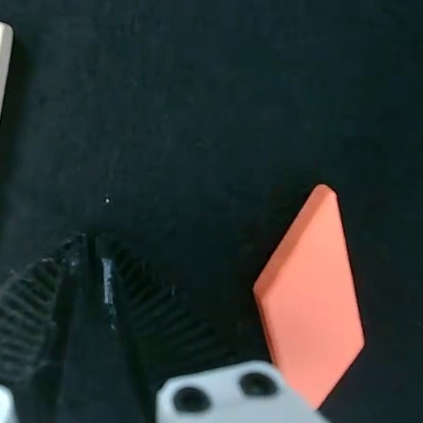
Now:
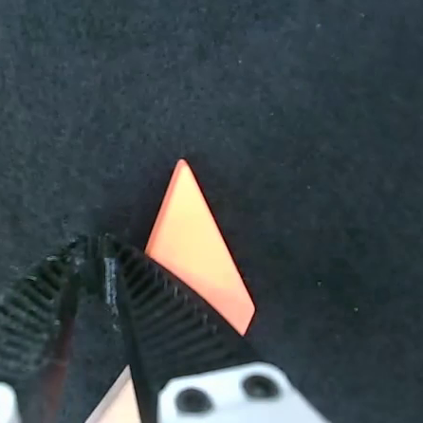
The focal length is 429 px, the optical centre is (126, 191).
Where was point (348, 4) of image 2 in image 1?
out of view
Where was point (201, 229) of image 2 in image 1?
[336, 258]
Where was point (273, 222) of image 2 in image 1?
[396, 259]
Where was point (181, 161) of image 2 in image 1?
[325, 186]
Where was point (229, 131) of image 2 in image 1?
[371, 161]
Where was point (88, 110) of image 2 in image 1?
[234, 119]
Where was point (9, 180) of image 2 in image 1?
[139, 179]
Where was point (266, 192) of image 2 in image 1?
[395, 227]
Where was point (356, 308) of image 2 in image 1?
out of view
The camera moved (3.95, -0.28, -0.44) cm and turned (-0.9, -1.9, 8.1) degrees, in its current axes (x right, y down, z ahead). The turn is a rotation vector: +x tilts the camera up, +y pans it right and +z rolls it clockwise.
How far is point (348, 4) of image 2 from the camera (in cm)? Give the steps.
Match in image 1: out of view, so can't triangulate
Estimated depth ≈ 11.1 cm
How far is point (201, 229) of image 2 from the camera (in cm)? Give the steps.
Match in image 1: (336, 258)
Lens distortion: small
With the camera's turn undone = (336, 258) rotated by (0.9, 1.9, -8.1) degrees = (361, 221)
Disparity in x = 361 − 201 = 160 px
Pixels from centre = 361 − 126 = 235 px
Depth = (focal length × move right − pixels from centre × move ahead) ÷ disparity = (429 × 3.95 − 235 × (-0.44)) ÷ 160 = (1694.55 − (-103.4)) ÷ 160 = 1797.95 ÷ 160 = 11.2 cm
